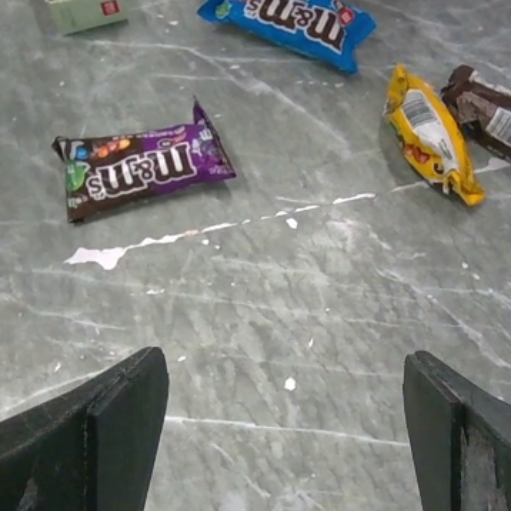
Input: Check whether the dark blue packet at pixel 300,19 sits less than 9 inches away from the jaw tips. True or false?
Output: False
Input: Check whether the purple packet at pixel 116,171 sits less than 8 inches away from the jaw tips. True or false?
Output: False
